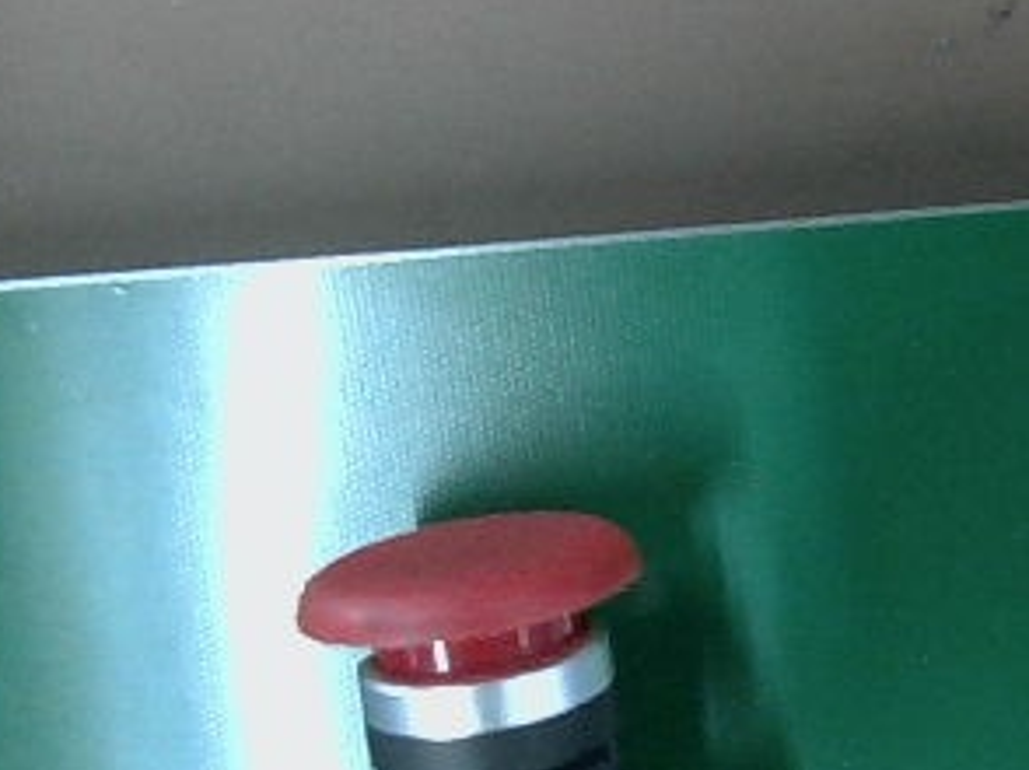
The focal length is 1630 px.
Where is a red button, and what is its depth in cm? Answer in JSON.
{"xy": [456, 600], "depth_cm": 17.7}
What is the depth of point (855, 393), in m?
0.197
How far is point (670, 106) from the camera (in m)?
0.264
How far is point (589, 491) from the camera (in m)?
0.204
